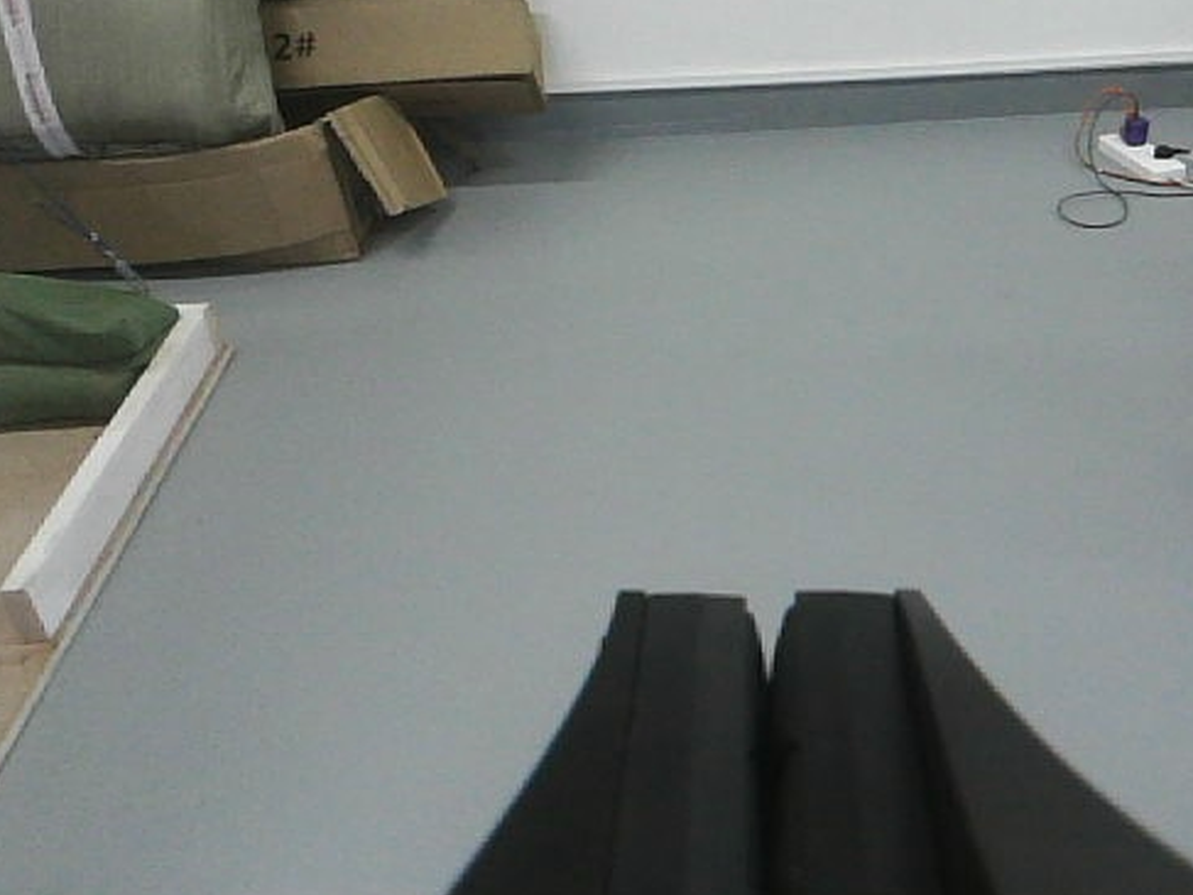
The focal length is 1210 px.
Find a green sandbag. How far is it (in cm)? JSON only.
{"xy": [69, 346], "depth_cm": 170.3}
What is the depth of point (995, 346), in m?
1.917
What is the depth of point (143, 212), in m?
2.097
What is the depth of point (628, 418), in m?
1.775
